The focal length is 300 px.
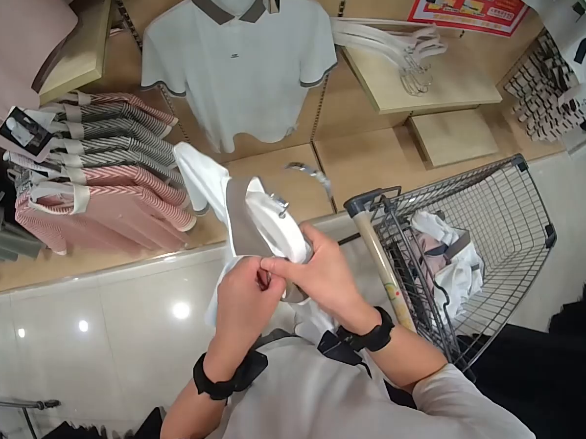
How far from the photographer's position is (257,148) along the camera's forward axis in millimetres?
1414

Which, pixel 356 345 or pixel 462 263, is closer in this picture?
pixel 356 345

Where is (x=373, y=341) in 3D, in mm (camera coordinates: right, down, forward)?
(106, 152, 349)

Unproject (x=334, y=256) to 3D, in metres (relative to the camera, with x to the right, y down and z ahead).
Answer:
(0.049, 0.043, 0.349)

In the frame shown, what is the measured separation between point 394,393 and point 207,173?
51.7 centimetres

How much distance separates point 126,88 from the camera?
29.35 inches

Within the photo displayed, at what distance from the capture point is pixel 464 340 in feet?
2.334

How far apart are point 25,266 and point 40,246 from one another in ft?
0.899

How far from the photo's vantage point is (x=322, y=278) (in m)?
0.337

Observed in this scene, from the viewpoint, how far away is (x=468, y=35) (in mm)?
900

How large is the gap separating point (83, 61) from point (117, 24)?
0.946 feet

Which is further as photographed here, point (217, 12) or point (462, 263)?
point (462, 263)

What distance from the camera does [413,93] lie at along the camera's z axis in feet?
2.592

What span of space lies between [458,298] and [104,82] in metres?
1.308

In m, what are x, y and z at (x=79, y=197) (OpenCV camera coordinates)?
(-0.490, -0.053, 0.567)

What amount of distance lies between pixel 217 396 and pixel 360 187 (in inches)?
46.69

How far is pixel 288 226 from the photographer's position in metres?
0.334

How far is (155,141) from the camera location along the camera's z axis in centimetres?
79.0

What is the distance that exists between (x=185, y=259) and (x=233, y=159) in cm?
52.9

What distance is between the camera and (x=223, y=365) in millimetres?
312

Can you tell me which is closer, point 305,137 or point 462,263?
point 462,263

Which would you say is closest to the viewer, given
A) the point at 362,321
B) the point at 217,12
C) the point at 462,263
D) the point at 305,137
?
the point at 362,321

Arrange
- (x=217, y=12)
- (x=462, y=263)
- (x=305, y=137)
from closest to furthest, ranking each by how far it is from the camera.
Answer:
(x=217, y=12)
(x=462, y=263)
(x=305, y=137)
